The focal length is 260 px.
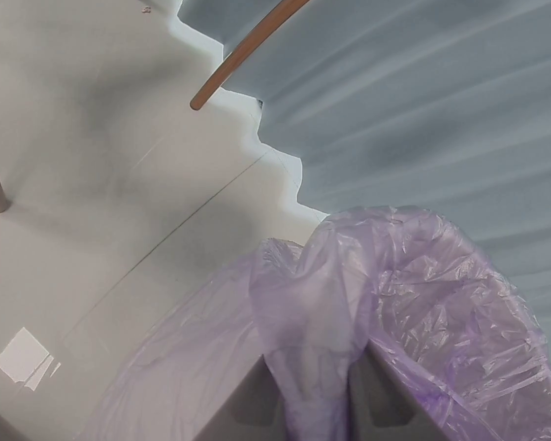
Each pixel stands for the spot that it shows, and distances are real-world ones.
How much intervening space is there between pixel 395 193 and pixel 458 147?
216 mm

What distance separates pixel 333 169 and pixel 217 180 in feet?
0.91

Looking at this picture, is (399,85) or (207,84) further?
(207,84)

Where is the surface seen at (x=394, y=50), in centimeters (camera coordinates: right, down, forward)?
(19.6, -29.2, 34.9)

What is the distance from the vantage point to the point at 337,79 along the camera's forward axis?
44.4cm

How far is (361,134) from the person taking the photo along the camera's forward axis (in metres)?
0.56

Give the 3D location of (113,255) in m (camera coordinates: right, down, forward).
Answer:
(-0.266, 0.060, 0.392)

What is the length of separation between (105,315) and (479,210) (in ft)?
2.49

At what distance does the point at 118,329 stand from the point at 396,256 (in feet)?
1.42

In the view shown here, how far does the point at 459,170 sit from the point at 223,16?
636 mm

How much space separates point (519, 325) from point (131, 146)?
573 millimetres

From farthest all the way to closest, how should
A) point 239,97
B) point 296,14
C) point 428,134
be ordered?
point 239,97, point 428,134, point 296,14

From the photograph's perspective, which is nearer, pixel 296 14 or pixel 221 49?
pixel 296 14

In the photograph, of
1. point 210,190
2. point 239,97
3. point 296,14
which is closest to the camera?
point 296,14

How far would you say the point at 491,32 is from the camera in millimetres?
239

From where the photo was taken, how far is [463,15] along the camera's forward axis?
256 millimetres

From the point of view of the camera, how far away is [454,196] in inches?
20.18

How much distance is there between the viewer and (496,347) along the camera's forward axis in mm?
127

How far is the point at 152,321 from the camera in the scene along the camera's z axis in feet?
1.36

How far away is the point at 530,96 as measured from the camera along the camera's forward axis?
0.920 feet

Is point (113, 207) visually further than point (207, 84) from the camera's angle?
No

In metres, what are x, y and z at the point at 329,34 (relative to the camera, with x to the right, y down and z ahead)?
(0.096, -0.364, 0.415)

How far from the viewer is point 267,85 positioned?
0.57 meters
